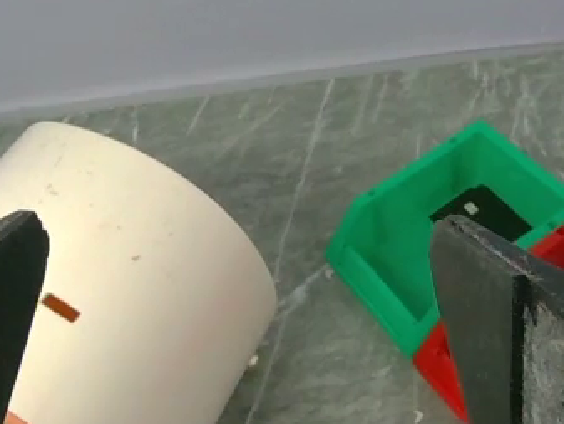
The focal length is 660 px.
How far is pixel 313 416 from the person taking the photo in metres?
0.55

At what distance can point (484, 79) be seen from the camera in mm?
720

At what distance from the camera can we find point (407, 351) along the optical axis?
53.5 cm

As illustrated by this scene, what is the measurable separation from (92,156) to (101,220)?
4.7cm

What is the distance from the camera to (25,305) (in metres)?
0.14

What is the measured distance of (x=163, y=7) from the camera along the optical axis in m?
0.70

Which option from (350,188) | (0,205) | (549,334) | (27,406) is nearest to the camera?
(549,334)

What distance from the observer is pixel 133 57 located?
30.08 inches

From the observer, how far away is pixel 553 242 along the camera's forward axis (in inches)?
20.18

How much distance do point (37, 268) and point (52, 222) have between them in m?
0.26

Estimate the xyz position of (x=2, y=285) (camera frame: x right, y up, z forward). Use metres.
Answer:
(-0.054, -0.014, 0.127)

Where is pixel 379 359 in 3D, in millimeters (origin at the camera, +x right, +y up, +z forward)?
(81, -122, 570)

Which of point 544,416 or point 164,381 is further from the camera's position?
point 164,381

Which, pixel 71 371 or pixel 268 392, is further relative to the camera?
pixel 268 392

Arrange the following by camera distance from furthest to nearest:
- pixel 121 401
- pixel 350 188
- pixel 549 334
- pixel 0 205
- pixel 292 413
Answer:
pixel 350 188 → pixel 292 413 → pixel 0 205 → pixel 121 401 → pixel 549 334

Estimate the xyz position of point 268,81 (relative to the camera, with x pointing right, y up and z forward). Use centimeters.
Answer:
(-1.6, 15.7, 77.9)

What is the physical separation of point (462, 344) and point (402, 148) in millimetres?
572

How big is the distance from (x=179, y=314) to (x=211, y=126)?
386 millimetres

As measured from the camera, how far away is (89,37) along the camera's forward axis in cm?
73.9

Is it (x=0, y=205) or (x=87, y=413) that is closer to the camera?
(x=87, y=413)

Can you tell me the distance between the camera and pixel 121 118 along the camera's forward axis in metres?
0.79

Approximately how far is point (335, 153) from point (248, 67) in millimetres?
164

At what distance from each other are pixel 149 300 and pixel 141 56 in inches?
17.66
